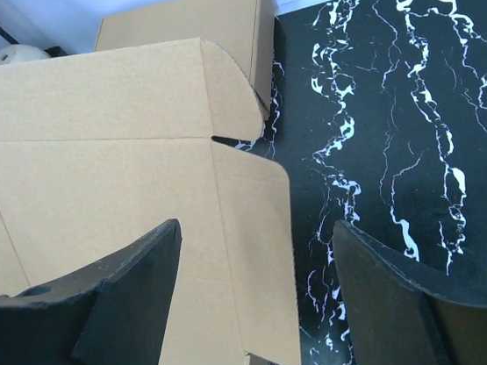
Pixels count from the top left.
Direction check: does moving the box at (x=232, y=15) to the cardboard at (x=87, y=138) mean going left or right in the image?
Left.
Would carrying the cardboard at (x=87, y=138) to the box at (x=232, y=15) move it farther from the camera or closer to the camera?
Farther.
Considering only the image's vertical axis, to reach the cardboard at (x=87, y=138), which way does the box at (x=232, y=15) need to move?
Down.
